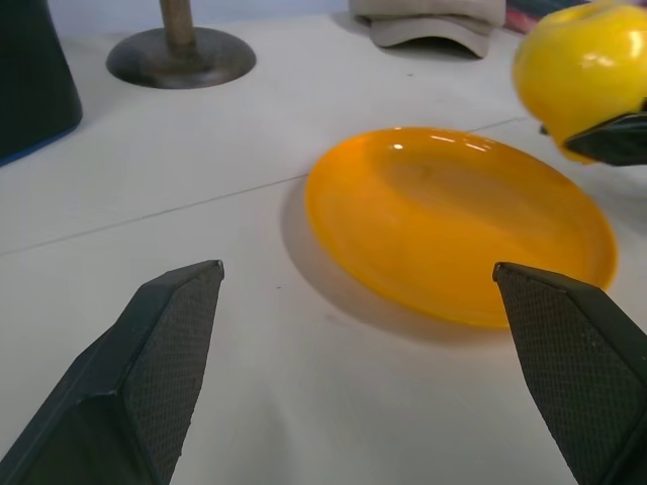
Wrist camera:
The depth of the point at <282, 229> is 26.9 cm.
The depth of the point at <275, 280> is 23.7 cm.
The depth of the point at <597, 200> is 32.0 cm.
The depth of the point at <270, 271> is 24.2 cm.
